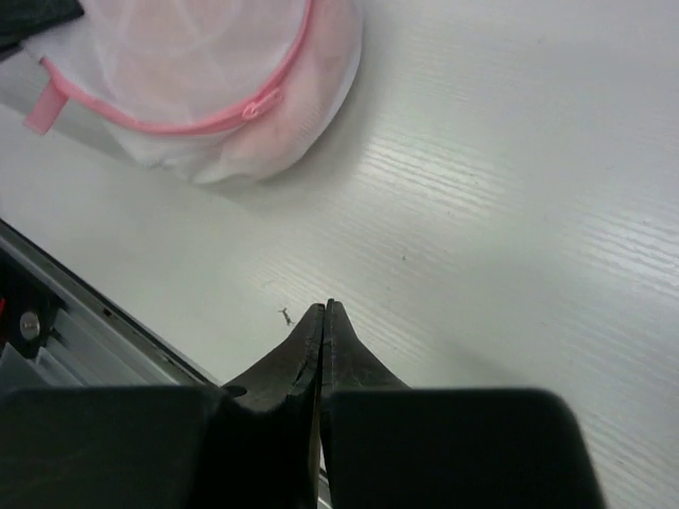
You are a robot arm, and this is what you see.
[request] Which would the camera see as farther away: the point at (337, 363) or the point at (592, 102)?
[reply] the point at (592, 102)
[request] depth check: the point at (562, 192) beyond the point at (378, 292)?
[reply] no
[request] Which of the point at (575, 262) and the point at (310, 250) is at the front, depth-wise?
[reply] the point at (575, 262)
[request] I want to know how far the point at (186, 278) is from the camera. No need to be exact.
[reply] 33 centimeters
[request] How far apart are the point at (378, 292) and the point at (337, 363) in real space, point to point? No need to be exact.
[reply] 17 centimeters
[request] In three-dimensional space, how far apart are the point at (592, 102) and the point at (575, 262)? No need to be exact.
[reply] 8 centimeters
